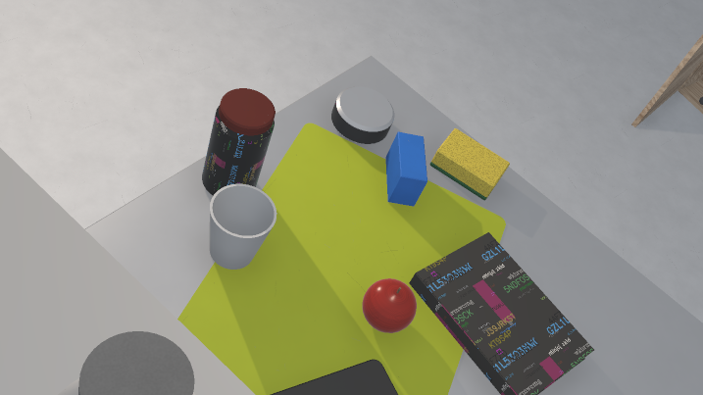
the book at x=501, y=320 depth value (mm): 993
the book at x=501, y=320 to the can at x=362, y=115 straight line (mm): 339
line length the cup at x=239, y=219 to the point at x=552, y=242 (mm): 442
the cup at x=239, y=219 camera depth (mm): 971
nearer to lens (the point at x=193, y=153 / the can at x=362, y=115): can at x=362, y=115
